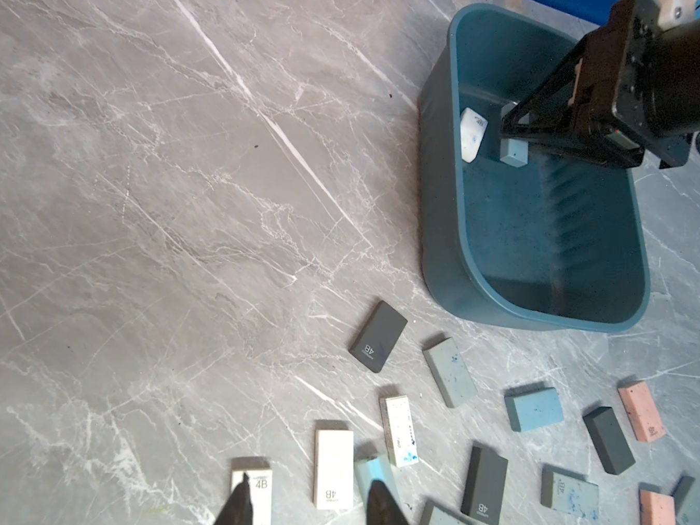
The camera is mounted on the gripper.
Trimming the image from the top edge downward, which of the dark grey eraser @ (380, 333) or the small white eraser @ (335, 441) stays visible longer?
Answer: The small white eraser.
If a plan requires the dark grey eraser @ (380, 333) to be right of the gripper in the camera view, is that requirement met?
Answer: Yes.
